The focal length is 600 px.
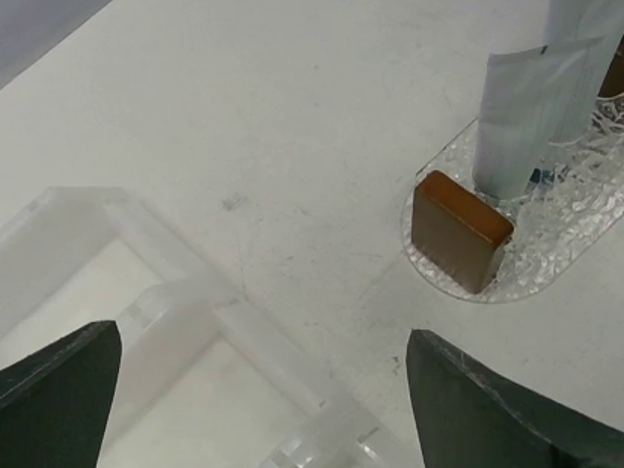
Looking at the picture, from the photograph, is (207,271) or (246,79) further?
(246,79)

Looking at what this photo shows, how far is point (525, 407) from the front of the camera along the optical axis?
3.68 inches

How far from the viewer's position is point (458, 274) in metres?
0.392

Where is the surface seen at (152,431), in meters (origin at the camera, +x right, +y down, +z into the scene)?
(-0.106, 0.132, 0.383)

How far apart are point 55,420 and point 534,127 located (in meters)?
0.274

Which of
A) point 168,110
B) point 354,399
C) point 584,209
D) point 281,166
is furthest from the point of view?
point 168,110

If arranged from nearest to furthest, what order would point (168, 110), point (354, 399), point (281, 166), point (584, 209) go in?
point (354, 399)
point (584, 209)
point (281, 166)
point (168, 110)

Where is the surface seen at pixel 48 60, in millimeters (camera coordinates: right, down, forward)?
(-246, -162, 549)

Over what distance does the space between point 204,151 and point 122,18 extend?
181mm

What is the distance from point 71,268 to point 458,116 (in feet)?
1.041

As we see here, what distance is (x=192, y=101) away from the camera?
0.508 metres

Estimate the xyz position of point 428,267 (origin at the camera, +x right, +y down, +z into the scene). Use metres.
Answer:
(0.080, 0.023, 0.416)

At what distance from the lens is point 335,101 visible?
0.489 m

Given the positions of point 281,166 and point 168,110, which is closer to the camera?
point 281,166

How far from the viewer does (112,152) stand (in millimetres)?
494

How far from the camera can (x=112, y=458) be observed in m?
0.378

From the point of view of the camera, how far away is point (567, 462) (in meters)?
0.069

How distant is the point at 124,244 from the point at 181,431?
0.495ft

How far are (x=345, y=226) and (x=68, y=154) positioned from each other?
24.8cm

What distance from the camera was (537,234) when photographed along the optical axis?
0.416 meters

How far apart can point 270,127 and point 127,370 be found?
0.233 metres

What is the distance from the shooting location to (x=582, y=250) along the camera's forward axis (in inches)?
16.09
